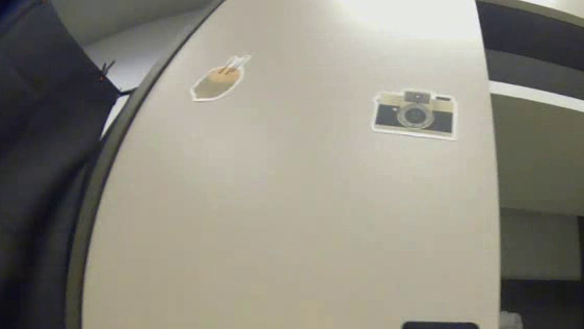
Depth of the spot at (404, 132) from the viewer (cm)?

17.8 centimeters

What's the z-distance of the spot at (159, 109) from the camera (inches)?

9.4 inches

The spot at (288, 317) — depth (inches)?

5.6 inches

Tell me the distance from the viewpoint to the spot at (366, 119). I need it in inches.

7.4 inches

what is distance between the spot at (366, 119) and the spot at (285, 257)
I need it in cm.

9.8 centimeters

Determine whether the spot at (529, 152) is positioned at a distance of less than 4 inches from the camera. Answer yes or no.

no

